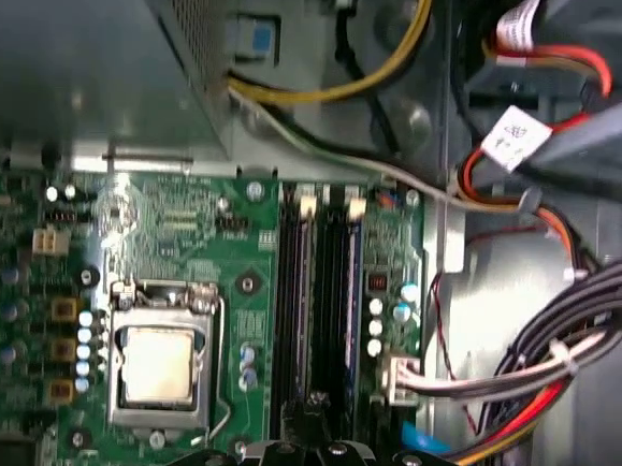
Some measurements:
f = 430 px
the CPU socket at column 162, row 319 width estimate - 0.046m
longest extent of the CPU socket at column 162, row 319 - 0.066m
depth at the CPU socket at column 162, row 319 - 0.191m
